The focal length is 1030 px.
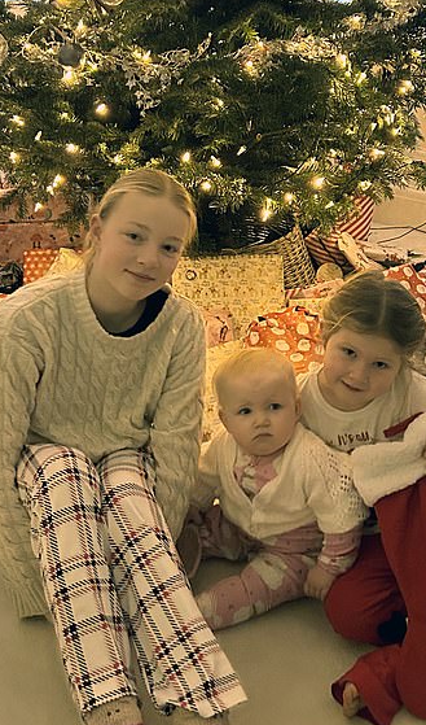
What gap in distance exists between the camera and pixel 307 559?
1.89m

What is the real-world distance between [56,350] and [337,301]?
1.58 ft

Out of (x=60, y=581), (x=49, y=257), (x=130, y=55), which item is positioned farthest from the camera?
(x=49, y=257)

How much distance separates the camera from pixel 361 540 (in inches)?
73.6

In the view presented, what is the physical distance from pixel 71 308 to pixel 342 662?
744 mm

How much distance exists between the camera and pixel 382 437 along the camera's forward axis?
1.82m

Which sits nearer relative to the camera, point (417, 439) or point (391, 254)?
point (417, 439)

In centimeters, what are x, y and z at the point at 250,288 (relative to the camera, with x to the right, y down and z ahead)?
(9, -18, 250)

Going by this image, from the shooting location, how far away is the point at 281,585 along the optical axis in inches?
74.1

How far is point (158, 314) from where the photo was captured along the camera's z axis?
1740 mm

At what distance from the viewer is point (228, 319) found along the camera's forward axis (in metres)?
2.49

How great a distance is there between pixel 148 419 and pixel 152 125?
0.72 metres

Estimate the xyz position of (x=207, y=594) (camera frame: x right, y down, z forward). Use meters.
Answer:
(-0.01, 0.40, 1.85)

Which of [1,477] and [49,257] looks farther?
[49,257]

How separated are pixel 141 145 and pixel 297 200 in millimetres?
376

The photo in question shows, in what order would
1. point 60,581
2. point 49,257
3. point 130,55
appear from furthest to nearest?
1. point 49,257
2. point 130,55
3. point 60,581

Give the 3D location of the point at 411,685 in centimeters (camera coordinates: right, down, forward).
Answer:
(31, 49, 167)

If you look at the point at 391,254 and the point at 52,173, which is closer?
the point at 52,173

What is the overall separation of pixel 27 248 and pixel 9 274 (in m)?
0.13

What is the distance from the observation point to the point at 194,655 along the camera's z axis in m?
1.54

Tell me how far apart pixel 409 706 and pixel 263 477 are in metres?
0.43

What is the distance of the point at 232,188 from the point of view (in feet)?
7.29

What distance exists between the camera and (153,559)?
1613 mm
